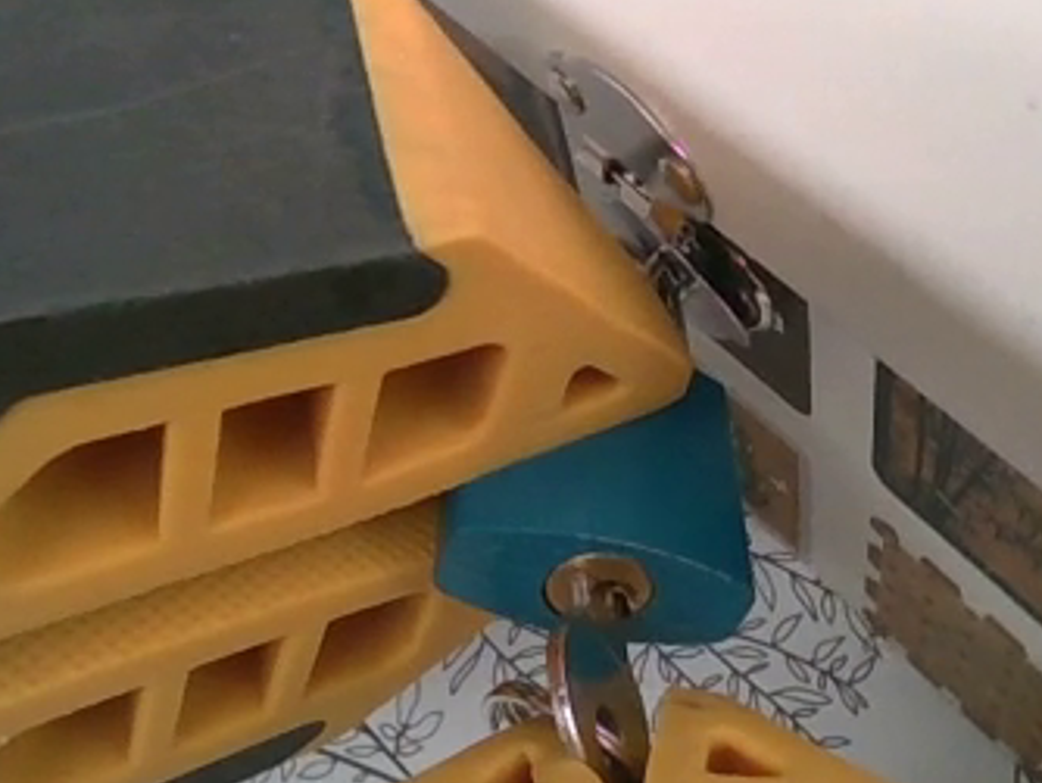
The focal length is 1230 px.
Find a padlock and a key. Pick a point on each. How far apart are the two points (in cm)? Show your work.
Padlock: at (584, 500), depth ≈ 9.5 cm
Key: at (594, 669), depth ≈ 9.3 cm
Offset across the image ≈ 1.2 cm
Depth offset = 9.5 - 9.3 = 0.2 cm
Distance = √(offset across the image² + depth offset²) = √(1.2² + 0.2²) = 1.2 cm
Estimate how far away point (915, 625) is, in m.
0.138
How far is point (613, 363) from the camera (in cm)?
9.3
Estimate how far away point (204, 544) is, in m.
0.078
